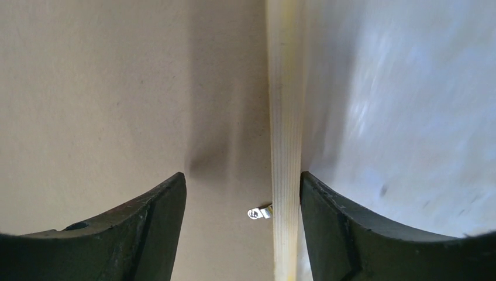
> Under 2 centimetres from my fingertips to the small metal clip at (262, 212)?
no
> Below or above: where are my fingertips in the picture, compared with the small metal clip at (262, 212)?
above
